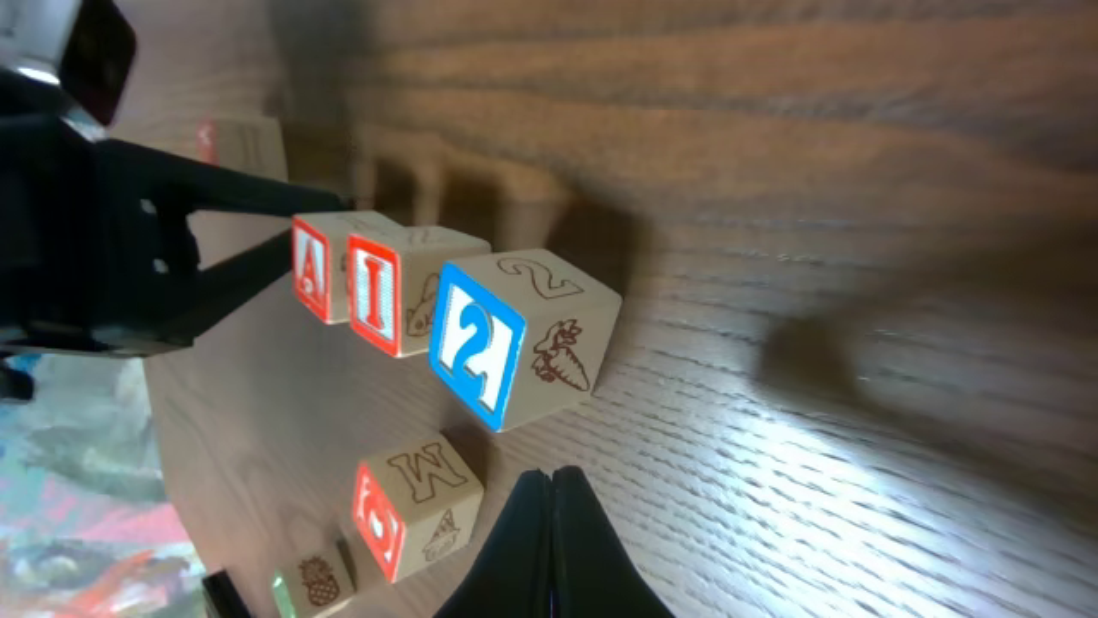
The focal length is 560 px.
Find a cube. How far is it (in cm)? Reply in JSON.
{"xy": [524, 315], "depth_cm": 10.9}
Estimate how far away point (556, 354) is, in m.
0.119
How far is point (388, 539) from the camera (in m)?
0.172
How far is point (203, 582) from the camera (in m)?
0.567
